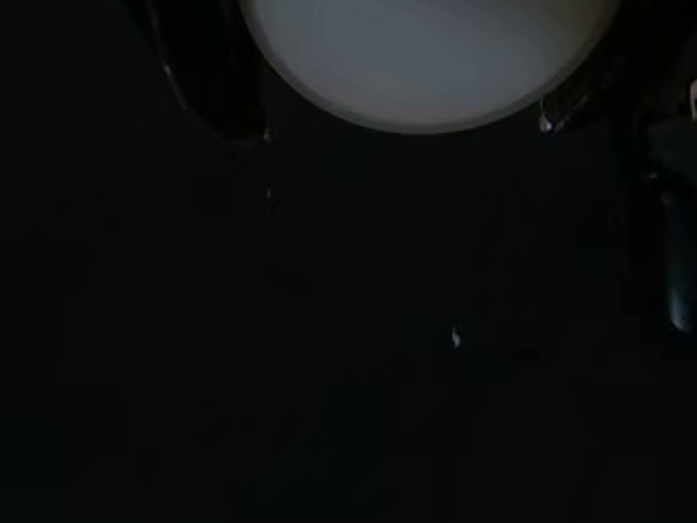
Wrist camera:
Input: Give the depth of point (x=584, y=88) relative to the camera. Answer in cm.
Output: 9.0 cm
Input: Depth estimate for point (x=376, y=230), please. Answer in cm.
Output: 60.7 cm
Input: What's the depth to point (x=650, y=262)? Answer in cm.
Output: 56.6 cm
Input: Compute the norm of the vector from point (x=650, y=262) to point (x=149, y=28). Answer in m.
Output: 0.536 m
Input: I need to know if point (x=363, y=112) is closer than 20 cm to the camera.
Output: yes
